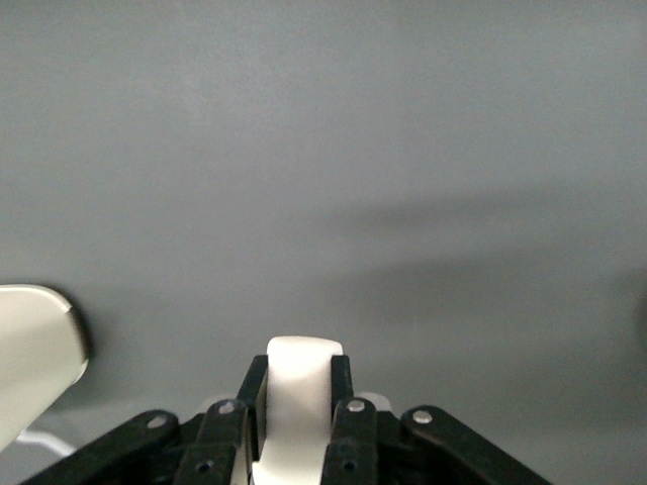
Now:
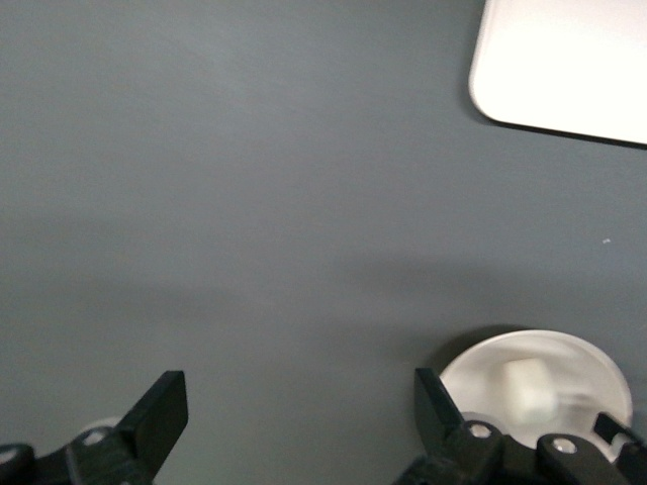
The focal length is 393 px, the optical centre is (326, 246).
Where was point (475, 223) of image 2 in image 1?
out of view
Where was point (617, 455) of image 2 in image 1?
out of view
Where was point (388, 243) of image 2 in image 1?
[605, 193]
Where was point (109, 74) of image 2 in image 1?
[335, 108]
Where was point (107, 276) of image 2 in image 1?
[354, 289]
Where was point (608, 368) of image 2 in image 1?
out of view
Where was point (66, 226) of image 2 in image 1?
[310, 256]
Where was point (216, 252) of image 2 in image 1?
[452, 241]
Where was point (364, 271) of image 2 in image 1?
[586, 224]
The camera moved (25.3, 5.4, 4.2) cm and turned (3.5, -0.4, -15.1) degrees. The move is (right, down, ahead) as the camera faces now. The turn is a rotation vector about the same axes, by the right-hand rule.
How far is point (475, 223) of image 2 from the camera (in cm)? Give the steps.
Same point in image 1: out of view, so can't triangulate
Depth ≈ 37.8 cm
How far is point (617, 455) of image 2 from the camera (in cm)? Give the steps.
Same point in image 1: out of view, so can't triangulate
Depth ≈ 38.1 cm
